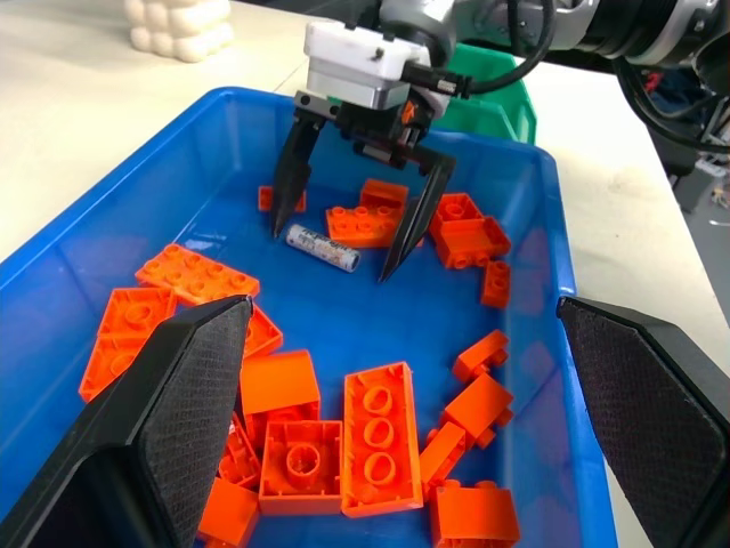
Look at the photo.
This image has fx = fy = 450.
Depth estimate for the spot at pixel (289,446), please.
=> I'd estimate 18.0cm.
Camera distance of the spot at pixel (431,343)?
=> 24.3cm.
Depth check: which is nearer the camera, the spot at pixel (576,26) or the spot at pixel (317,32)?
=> It's the spot at pixel (317,32).
